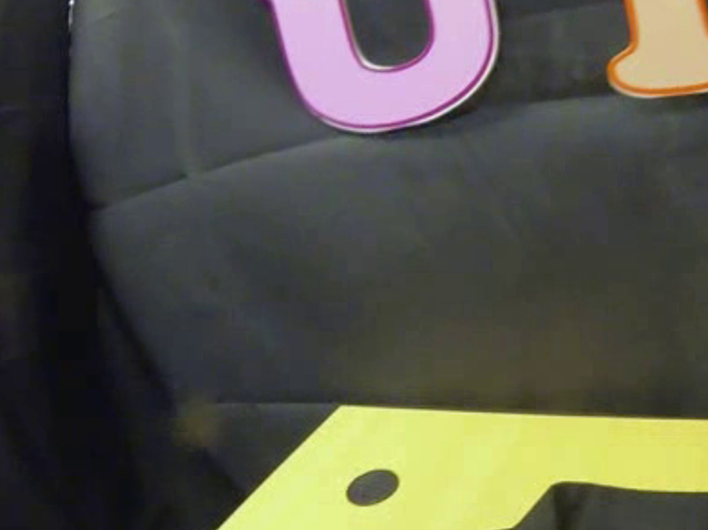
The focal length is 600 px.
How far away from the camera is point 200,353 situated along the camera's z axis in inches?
34.69

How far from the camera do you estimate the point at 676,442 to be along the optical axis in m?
0.445

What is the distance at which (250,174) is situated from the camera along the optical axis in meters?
0.706

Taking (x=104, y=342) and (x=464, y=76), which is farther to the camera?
(x=104, y=342)

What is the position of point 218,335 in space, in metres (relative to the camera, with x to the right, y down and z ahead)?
(-0.197, 0.102, 0.846)

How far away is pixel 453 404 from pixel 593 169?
35.0 centimetres

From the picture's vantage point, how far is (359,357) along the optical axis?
0.725 meters

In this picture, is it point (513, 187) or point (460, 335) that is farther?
point (460, 335)

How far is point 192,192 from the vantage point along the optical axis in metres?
0.766

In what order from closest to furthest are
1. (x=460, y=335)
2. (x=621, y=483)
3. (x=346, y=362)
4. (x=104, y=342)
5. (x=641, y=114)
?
1. (x=621, y=483)
2. (x=641, y=114)
3. (x=460, y=335)
4. (x=346, y=362)
5. (x=104, y=342)

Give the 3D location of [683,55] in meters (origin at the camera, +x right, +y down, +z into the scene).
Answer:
(0.251, -0.224, 0.431)

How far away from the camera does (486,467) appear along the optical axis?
50.2 centimetres

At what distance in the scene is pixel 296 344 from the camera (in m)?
0.772

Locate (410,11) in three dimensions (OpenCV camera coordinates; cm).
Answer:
(3.2, -29.2, 55.2)

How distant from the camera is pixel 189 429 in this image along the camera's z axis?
3.187 feet

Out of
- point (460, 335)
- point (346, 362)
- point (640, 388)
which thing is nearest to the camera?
point (640, 388)

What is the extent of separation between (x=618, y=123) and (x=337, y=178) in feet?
0.968

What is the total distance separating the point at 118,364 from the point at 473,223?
0.660 m

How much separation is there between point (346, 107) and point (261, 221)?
0.192m

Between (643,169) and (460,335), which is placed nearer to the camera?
(643,169)

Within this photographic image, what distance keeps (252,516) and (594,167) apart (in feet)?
1.614

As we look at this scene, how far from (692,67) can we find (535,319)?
32.2cm

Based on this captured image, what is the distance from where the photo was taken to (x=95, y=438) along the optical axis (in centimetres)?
88.0
